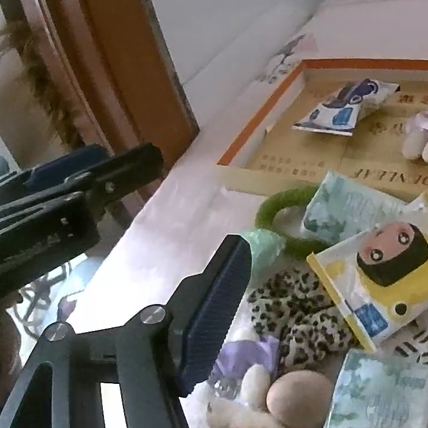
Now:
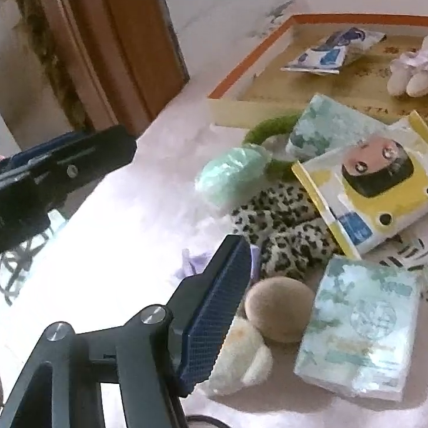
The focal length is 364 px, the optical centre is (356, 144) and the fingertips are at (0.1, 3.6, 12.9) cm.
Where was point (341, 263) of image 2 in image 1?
[358, 357]
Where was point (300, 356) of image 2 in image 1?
out of view
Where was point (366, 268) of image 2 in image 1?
[382, 363]
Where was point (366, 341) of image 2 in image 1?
out of view
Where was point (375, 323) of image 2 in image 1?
[390, 415]
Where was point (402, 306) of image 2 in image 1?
[416, 398]
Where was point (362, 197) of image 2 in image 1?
[378, 286]
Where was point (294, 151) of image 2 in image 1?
[309, 234]
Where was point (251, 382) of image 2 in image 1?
out of view
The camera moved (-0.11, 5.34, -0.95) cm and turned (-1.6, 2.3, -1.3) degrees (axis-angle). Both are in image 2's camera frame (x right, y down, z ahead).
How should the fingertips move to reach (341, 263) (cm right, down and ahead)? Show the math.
Same point in image 1: (358, 357)
Lens distortion: too large to triangulate
Estimated depth: about 20.6 cm
Right of the camera: about -0.9 cm
Down from the camera: about 6.9 cm
From the fingertips = (right, down, depth) - fingertips = (-0.9, 6.9, 20.6) - (0.1, 3.6, 12.9) = (-1.0, 3.3, 7.7) cm
Would the fingertips close on that exact spot? no
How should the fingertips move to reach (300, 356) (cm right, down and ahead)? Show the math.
Same point in image 1: out of view, so can't triangulate
Estimated depth: about 16.0 cm
Right of the camera: about -2.8 cm
Down from the camera: about 10.7 cm
From the fingertips = (right, down, depth) - fingertips = (-2.8, 10.7, 16.0) - (0.1, 3.6, 12.9) = (-2.9, 7.1, 3.1) cm
Would the fingertips close on that exact spot? no
